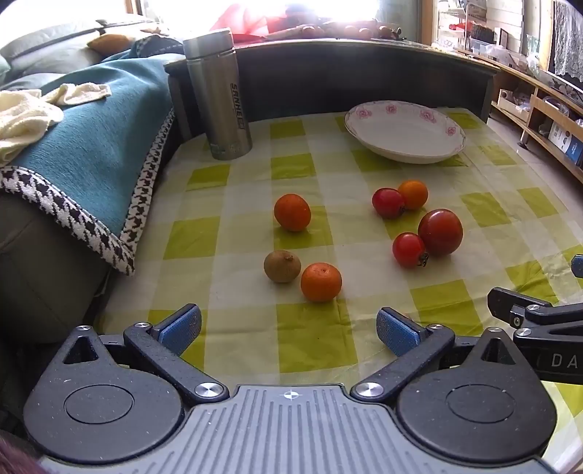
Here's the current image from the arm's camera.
Along the camera's depth axis, is the brown kiwi closer or farther than the white flowered plate at <405, 132>? Return JSON.
Answer:
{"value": "closer"}
To bring the white flowered plate at <405, 132> to the brown kiwi, is the motion to the right or to the left in the image? Return JSON.
Answer:
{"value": "left"}
i want the brown kiwi at <282, 265> where the big red tomato at <440, 229> is. how far left/right, up/down and forward/back in camera terms? Answer in inches. Count left and down and forward as positive. Return JSON.
Answer:
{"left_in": -5.3, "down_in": -1.2, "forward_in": -0.2}
